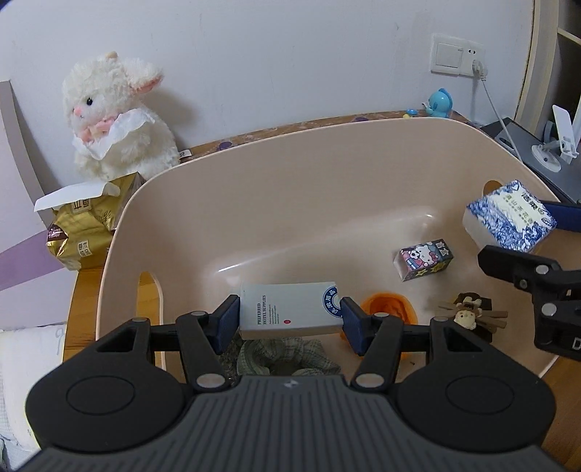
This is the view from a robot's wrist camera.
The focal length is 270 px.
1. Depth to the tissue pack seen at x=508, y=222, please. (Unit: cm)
12.5 cm
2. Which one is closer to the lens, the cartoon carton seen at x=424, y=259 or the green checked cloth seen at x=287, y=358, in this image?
the green checked cloth
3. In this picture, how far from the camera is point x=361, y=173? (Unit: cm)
23.3 cm
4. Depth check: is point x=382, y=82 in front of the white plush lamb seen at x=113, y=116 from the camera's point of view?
no
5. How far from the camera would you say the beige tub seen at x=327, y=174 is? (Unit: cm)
22.5 cm
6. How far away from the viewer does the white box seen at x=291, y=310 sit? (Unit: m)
0.146 m
